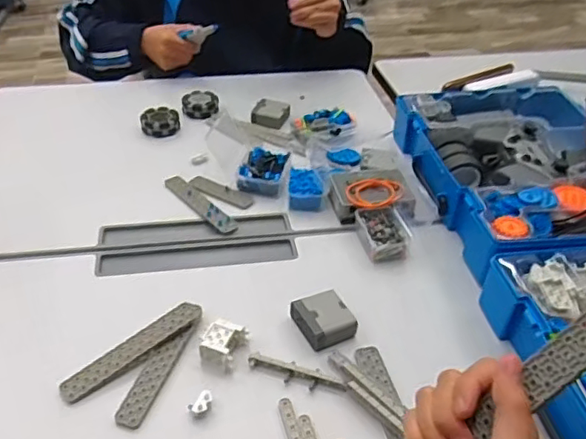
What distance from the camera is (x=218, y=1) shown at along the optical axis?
1182 mm

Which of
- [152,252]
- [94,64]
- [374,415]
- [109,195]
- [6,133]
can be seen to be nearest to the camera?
[374,415]

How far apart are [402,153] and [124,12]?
25.86 inches

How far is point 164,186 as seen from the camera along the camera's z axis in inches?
32.04

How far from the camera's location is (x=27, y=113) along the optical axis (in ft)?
3.220

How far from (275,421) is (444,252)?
0.302 metres

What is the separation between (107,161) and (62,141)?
9.7 cm

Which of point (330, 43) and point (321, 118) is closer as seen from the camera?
point (321, 118)

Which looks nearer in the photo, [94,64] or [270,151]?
[270,151]

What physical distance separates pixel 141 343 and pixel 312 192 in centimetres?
31.0

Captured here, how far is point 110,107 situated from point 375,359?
2.205 feet

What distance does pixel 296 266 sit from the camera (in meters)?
0.707

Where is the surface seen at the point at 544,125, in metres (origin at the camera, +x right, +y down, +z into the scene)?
(0.356, -0.133, 0.859)

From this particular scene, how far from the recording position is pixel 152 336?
1.927ft

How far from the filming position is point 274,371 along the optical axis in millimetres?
576

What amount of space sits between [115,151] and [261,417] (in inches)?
20.41

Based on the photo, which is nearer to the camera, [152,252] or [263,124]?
[152,252]

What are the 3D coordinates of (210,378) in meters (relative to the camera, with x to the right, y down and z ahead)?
(-0.081, 0.157, 0.567)

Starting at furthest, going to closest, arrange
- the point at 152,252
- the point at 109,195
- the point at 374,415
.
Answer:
the point at 109,195 → the point at 152,252 → the point at 374,415

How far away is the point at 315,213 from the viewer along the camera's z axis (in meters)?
0.779

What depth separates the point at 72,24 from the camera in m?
1.182

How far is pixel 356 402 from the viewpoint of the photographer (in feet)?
1.776

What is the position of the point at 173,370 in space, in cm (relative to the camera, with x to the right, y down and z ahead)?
(-11.8, 15.0, 57.1)
